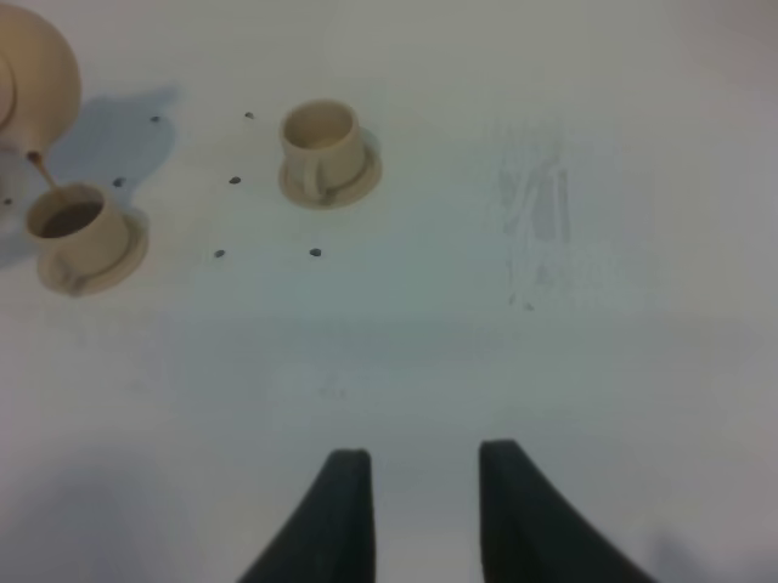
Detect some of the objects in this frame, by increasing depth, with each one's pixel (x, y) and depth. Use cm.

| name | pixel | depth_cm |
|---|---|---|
| beige teapot | [40, 89] | 41.0 |
| beige cup | [80, 231] | 43.8 |
| beige saucer | [49, 275] | 45.8 |
| beige cup | [327, 157] | 46.7 |
| beige saucer | [354, 191] | 49.3 |

